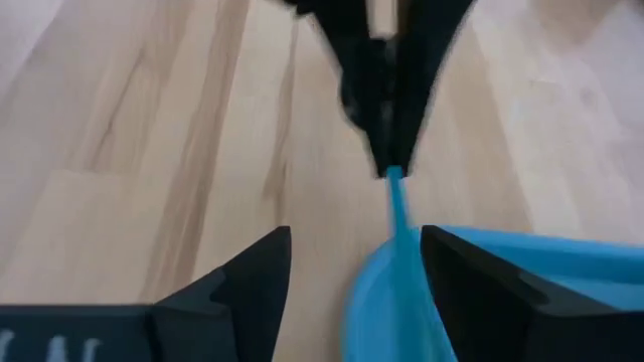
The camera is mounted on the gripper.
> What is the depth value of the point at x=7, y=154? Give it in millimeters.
194 millimeters
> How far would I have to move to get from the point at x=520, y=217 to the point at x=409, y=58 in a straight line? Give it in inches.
7.8 inches
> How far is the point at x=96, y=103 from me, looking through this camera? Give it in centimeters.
22.1 centimeters
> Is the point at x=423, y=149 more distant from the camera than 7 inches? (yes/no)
yes
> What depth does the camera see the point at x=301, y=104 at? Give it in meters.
0.254 meters
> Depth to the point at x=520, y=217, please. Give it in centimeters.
24.5 centimeters
